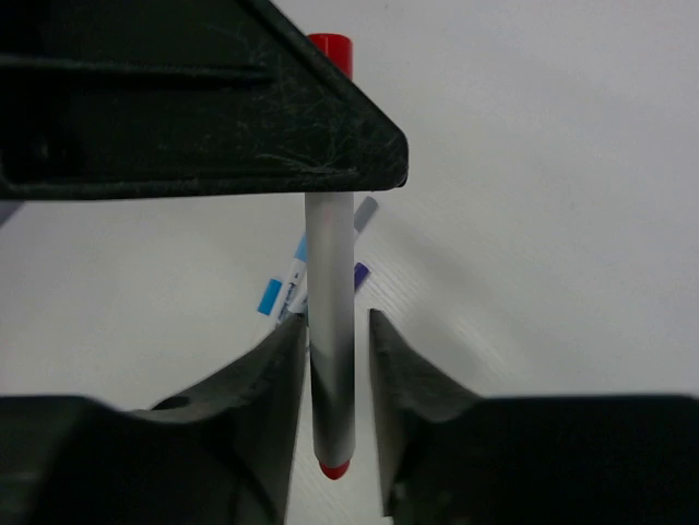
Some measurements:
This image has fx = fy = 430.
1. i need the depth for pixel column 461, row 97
37.4 centimetres
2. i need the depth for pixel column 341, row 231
11.0 centimetres
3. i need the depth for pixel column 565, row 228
30.9 centimetres
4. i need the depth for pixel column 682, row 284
27.4 centimetres
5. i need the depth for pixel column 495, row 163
34.3 centimetres
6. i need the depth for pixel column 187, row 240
41.2 centimetres
